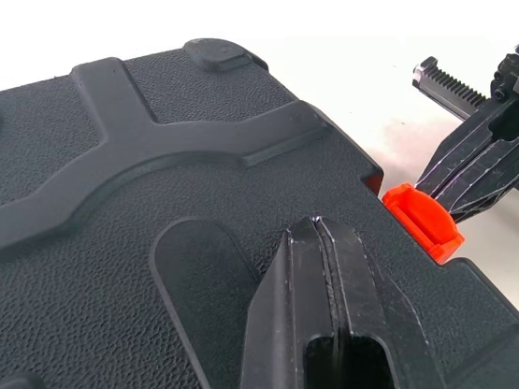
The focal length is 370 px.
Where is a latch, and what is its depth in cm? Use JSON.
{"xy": [422, 221], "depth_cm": 12.0}
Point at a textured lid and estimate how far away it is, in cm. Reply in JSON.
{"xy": [125, 266], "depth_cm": 9.8}
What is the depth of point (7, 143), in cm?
12.6
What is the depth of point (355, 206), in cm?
12.0
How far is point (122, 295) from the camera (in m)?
0.093
